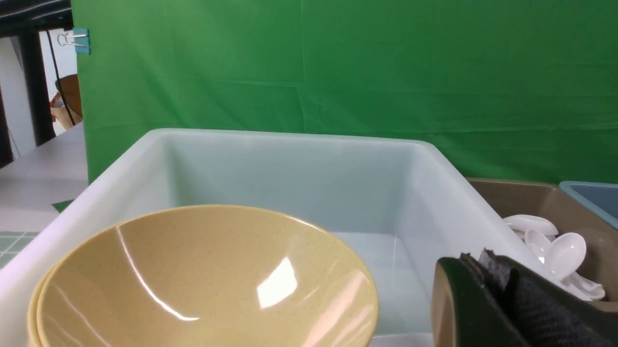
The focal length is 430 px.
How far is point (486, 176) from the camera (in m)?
0.703
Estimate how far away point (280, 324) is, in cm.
35.0
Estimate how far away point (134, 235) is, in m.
0.364
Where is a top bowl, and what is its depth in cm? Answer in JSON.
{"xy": [206, 275], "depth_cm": 37.7}
